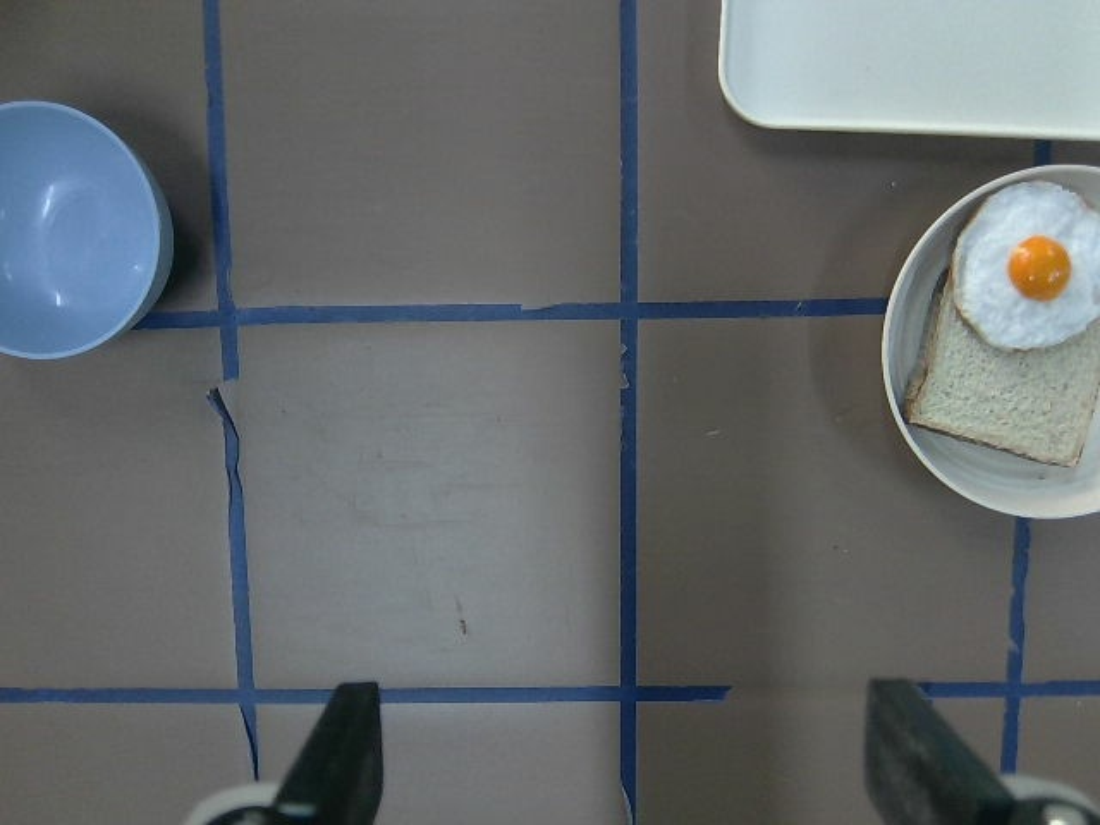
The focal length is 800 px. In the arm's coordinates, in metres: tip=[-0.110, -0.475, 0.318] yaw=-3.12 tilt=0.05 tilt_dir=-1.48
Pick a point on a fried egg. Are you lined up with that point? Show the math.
Fried egg: pixel (1025, 262)
Going straight down, the gripper lands at: (581, 476)
Gap right in the image: about 0.245 m
Gap up in the image: about 0.119 m
Image right, in the arm's axes = (cos(yaw), sin(yaw)) = (cos(-3.12), sin(-3.12)) = (-1.000, -0.022)
Image up, in the arm's axes = (-sin(yaw), cos(yaw)) = (0.022, -1.000)
Move = gap right * image right + gap up * image up = 0.245 * (-1.000, -0.022) + 0.119 * (0.022, -1.000) = (-0.242, -0.124) m
New position = tip + move = (-0.110, -0.475) + (-0.242, -0.124) = (-0.352, -0.599) m
Length of the move = sqrt((-0.242)^2 + (-0.124)^2) = 0.272 m
Lined up (within 0.02 m)? 0.272 >= 0.02, so no
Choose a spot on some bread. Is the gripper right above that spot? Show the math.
Bread: pixel (1025, 403)
Going straight down, the gripper lands at: (581, 476)
Gap right in the image: about 0.254 m
Gap up in the image: about 0.040 m
Image right, in the arm's axes = (cos(yaw), sin(yaw)) = (cos(-3.12), sin(-3.12)) = (-1.000, -0.022)
Image up, in the arm's axes = (-sin(yaw), cos(yaw)) = (0.022, -1.000)
Move = gap right * image right + gap up * image up = 0.254 * (-1.000, -0.022) + 0.040 * (0.022, -1.000) = (-0.253, -0.046) m
New position = tip + move = (-0.110, -0.475) + (-0.253, -0.046) = (-0.363, -0.521) m
Length of the move = sqrt((-0.253)^2 + (-0.046)^2) = 0.257 m
Lined up (within 0.02 m)? 0.257 >= 0.02, so no
